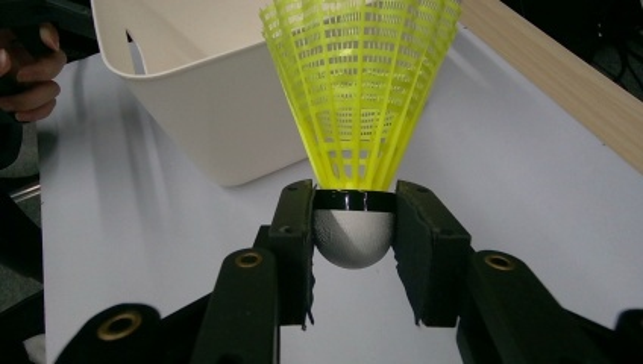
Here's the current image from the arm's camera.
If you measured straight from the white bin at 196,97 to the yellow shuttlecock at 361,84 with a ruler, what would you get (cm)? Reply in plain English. They're about 15 centimetres apart.
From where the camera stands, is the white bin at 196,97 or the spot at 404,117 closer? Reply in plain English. That would be the spot at 404,117.
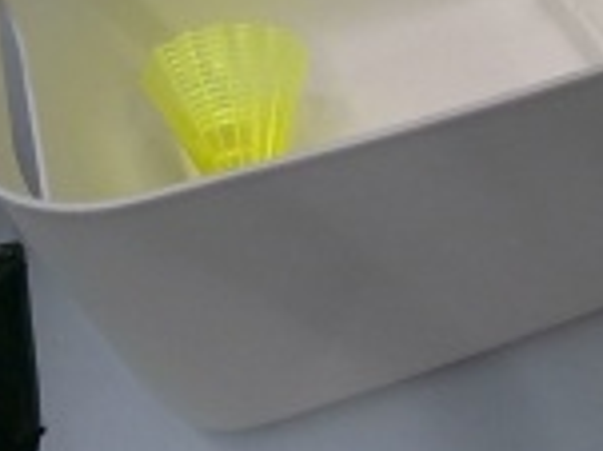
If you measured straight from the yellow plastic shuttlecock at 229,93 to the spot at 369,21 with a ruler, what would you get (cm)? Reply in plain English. They're about 9 centimetres apart.
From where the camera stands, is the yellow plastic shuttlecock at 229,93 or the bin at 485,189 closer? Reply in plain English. That would be the bin.
